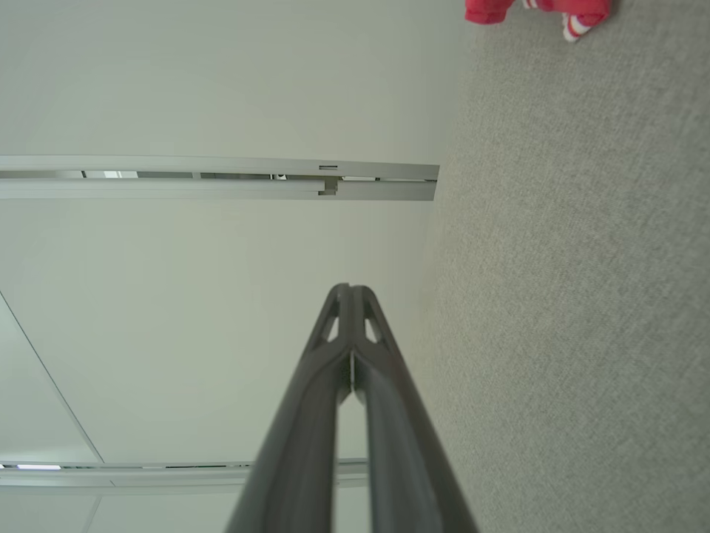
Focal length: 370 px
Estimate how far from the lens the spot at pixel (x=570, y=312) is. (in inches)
around 7.3 inches

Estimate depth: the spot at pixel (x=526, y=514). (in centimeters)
around 22.7 centimeters

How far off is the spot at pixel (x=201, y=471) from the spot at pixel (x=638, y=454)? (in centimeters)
around 119.3 centimeters

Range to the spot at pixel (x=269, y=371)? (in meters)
around 0.875 meters

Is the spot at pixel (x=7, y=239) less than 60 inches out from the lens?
yes

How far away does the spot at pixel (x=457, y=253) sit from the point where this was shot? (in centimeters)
around 33.3 centimeters

